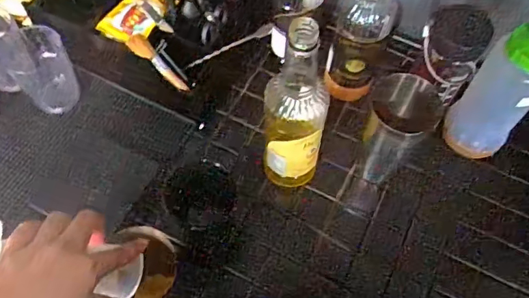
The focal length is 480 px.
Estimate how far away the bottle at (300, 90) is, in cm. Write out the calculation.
Edge pixels: (296, 17), (296, 187)
Actual size across the view ≈ 19.9 cm
Size in the image = 187 − 17 = 170 px
Distance from the camera = focal length × actual size / size in the image = 480 × 19.9 / 170 = 56.2 cm
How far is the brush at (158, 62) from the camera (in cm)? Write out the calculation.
Edge pixels: (129, 37), (190, 88)
Actual size across the view ≈ 11.1 cm
Size in the image = √((190 − 129)² + (88 − 37)²) = 80 px
Distance from the camera = focal length × actual size / size in the image = 480 × 11.1 / 80 = 66.6 cm
